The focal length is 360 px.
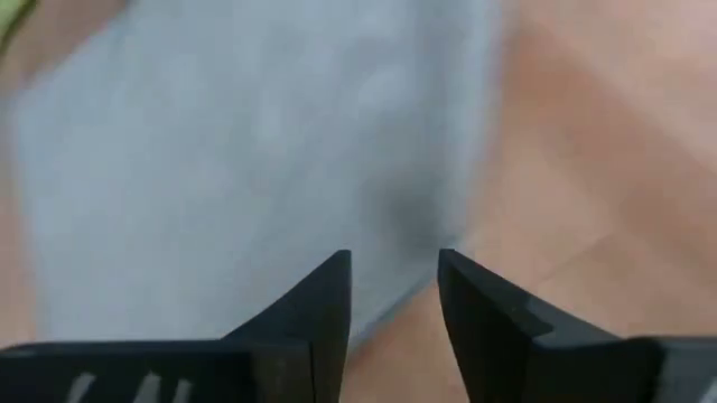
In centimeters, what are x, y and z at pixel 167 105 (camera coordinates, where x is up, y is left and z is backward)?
(5.8, 11.7, -21.6)

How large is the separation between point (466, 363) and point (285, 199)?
113 millimetres

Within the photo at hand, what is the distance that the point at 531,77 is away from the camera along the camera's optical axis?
5.92 inches

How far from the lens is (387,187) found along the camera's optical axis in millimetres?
157

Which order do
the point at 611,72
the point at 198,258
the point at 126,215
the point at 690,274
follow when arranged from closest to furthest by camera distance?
the point at 690,274 → the point at 611,72 → the point at 198,258 → the point at 126,215

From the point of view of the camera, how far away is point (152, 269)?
18.7cm

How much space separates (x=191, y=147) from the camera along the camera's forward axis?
0.656 ft

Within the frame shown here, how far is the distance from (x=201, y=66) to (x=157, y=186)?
75 millimetres

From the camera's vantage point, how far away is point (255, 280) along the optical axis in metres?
0.166

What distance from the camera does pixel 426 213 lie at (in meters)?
0.149

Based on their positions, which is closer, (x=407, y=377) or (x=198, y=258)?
(x=407, y=377)

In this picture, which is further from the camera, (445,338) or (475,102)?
(475,102)

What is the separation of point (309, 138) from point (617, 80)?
0.428ft

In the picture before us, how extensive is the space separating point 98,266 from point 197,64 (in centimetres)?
12.9

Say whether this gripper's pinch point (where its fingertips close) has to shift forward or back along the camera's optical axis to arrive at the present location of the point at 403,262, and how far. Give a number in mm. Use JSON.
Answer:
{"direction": "forward", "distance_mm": 38}

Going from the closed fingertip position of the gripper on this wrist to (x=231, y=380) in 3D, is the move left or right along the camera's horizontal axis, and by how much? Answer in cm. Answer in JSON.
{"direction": "left", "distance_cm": 2.4}

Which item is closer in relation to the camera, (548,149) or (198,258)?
(548,149)

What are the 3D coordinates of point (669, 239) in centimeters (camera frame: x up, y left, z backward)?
(-1.2, -10.2, -12.0)

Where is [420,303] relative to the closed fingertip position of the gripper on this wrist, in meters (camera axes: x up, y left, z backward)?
(-0.021, -0.012, -0.031)

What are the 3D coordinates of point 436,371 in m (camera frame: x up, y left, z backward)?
(-0.062, -0.027, -0.133)

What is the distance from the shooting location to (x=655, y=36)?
139mm

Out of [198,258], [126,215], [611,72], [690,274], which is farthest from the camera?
[126,215]

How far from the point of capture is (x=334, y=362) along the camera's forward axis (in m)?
0.077

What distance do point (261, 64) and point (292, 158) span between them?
2.47 inches

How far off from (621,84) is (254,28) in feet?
0.605

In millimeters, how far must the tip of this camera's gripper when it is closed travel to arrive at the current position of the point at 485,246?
47

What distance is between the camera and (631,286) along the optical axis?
0.120 meters
